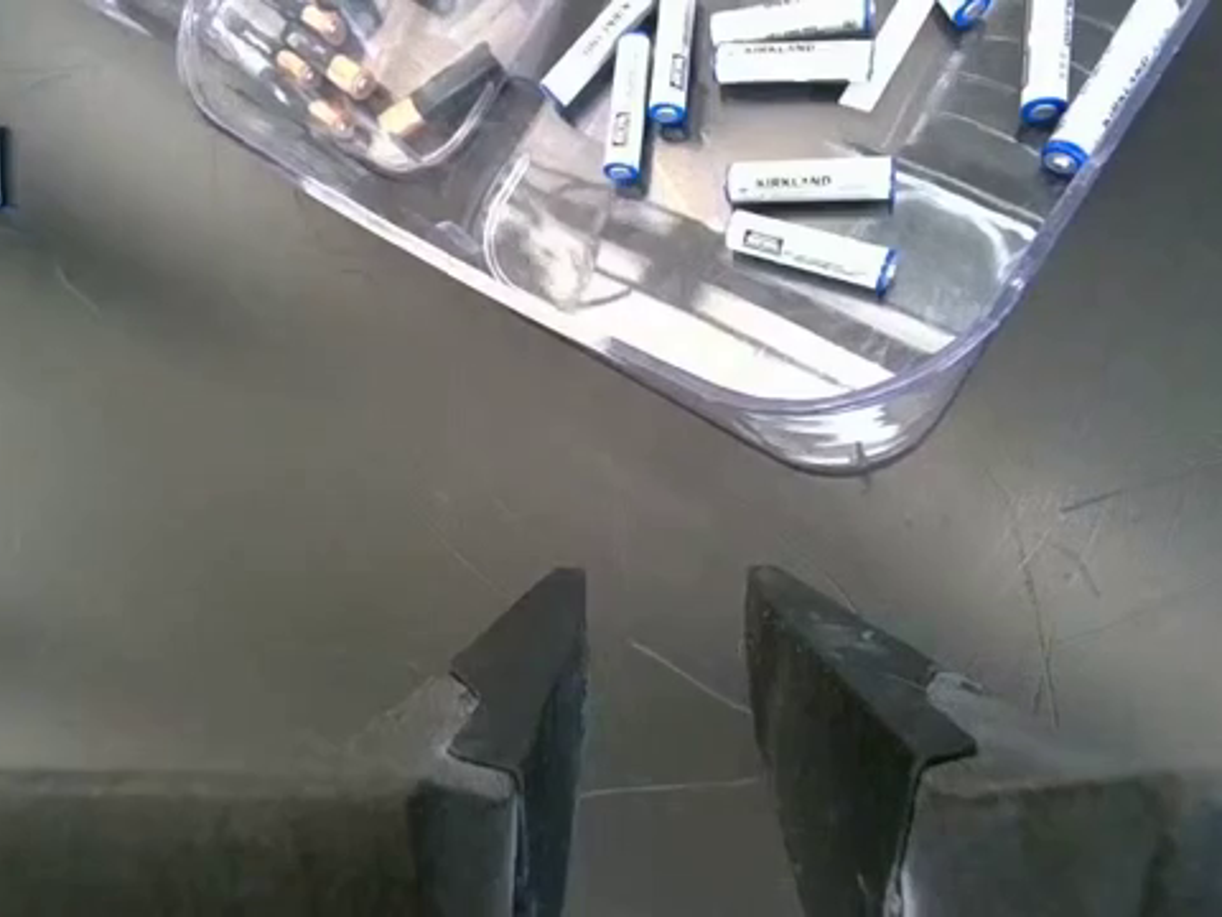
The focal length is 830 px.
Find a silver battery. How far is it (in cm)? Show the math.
Pixel: (754, 62)
Edges: (716, 64), (871, 59)
Span in the image = sqrt((871 - 716)^2 + (64 - 59)^2) = 155 px
Physical span ≈ 4.2 cm
Depth = focal length * physical span / span in the image = 830 * 4.2 / 155 = 22.5 cm
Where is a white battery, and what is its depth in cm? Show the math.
Pixel: (833, 255)
Edges: (730, 225), (894, 274)
Span in the image = sqrt((894 - 730)^2 + (274 - 225)^2) = 171 px
Physical span ≈ 4.4 cm
Depth = focal length * physical span / span in the image = 830 * 4.4 / 171 = 21.4 cm
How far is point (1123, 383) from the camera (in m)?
0.19
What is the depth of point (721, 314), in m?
0.23
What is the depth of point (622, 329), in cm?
23.8
